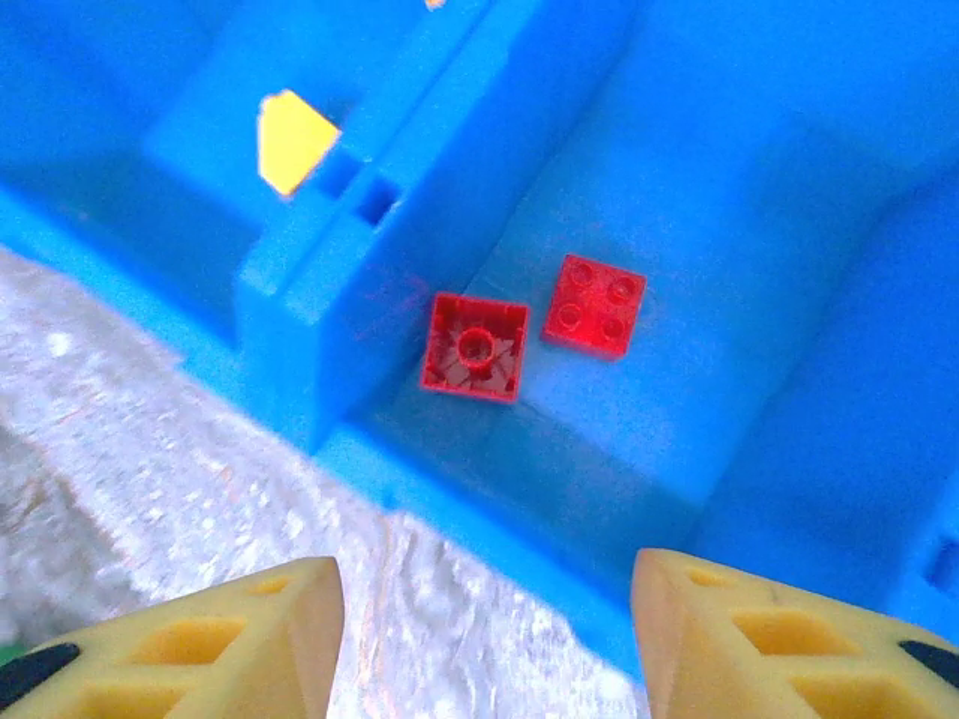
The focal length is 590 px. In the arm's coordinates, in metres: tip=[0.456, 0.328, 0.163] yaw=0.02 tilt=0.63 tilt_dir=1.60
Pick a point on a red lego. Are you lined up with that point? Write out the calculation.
Red lego: at (597, 295)
Where the gripper would land if lowered straight down: (489, 529)
Gap right in the image ≈ 0.042 m
Gap up in the image ≈ 0.080 m
Image right, in the arm's axes = (cos(yaw), sin(yaw)) = (cos(0.02), sin(0.02)) = (1.000, 0.020)
Image up, in the arm's axes = (-sin(yaw), cos(yaw)) = (-0.020, 1.000)
Move = gap right × image right + gap up × image up = 0.042 × (1.000, 0.020) + 0.080 × (-0.020, 1.000) = (0.040, 0.081) m
New position = tip + move = (0.456, 0.328) + (0.040, 0.081) = (0.496, 0.409) m
Length of the move = √(0.040² + 0.081²) = 0.090 m
Lined up (within 0.02 m)? 0.090 ≥ 0.02, so no
